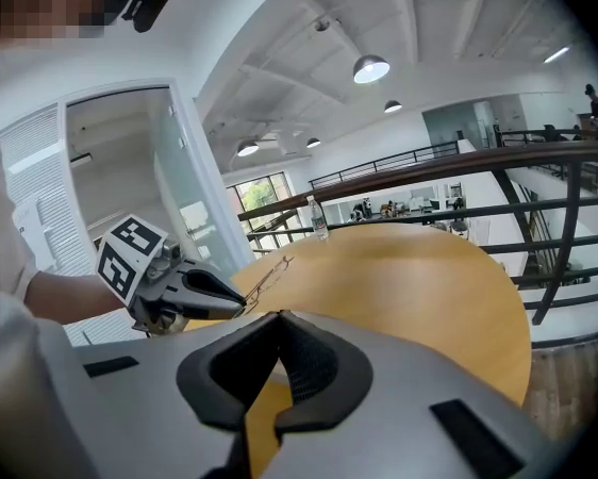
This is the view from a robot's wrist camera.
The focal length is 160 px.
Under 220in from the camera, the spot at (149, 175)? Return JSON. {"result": true}
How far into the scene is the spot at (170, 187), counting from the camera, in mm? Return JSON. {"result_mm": 1563}
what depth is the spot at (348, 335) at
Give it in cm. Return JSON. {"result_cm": 7.2}
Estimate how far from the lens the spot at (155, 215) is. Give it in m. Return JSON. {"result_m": 2.823}
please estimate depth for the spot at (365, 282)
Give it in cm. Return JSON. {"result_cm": 43.1}
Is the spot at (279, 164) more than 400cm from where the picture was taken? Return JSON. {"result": true}
